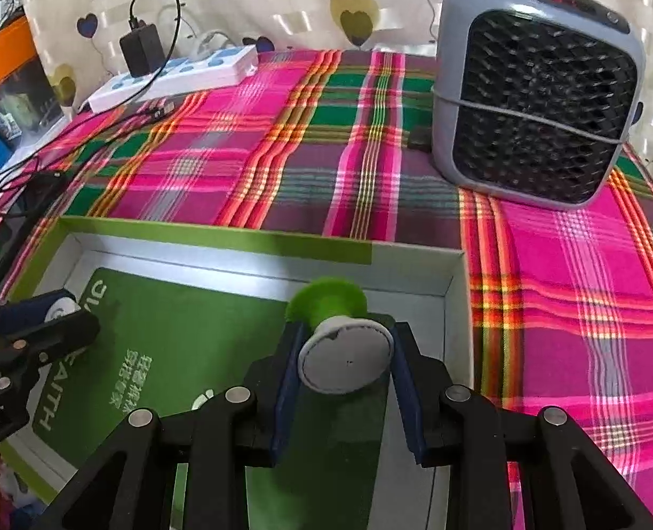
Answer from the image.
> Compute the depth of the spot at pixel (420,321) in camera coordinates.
139 mm
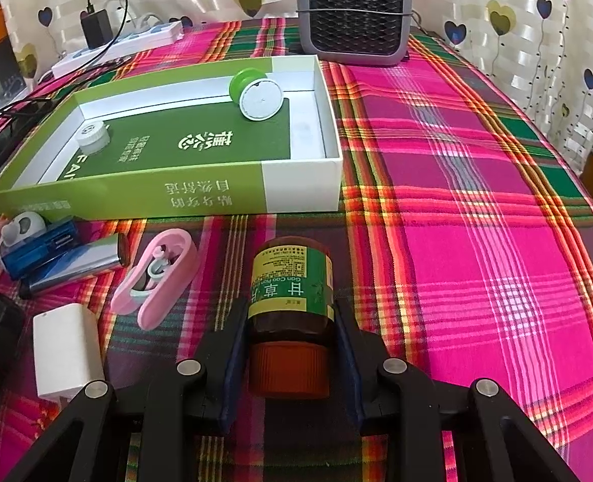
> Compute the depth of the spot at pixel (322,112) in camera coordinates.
200 mm
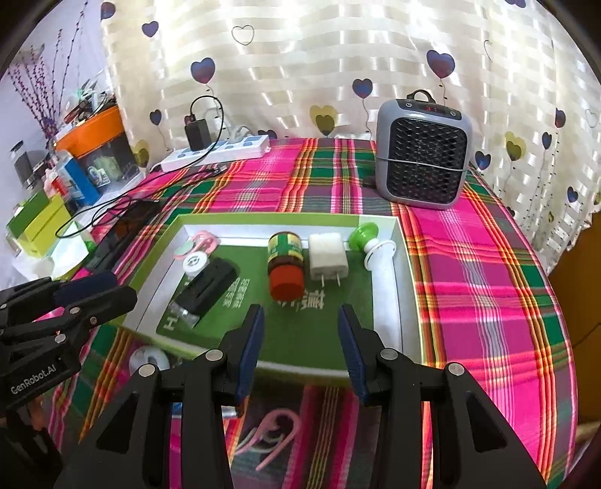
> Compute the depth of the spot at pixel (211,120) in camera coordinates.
467 mm
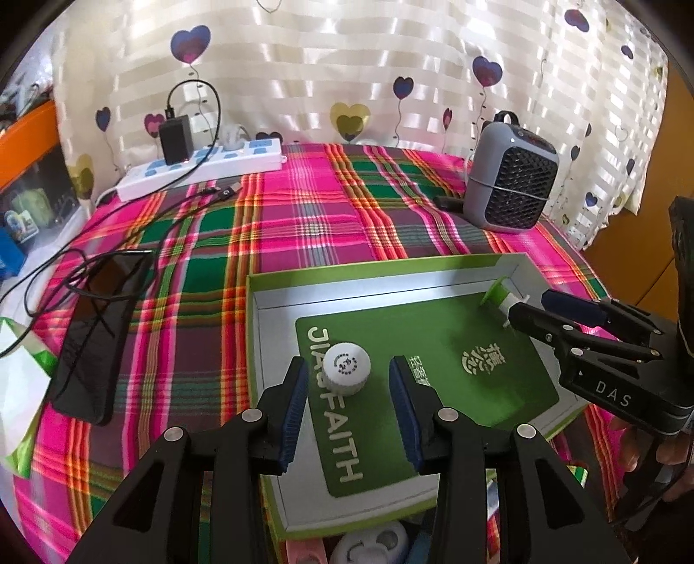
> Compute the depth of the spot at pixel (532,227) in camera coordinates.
272 mm
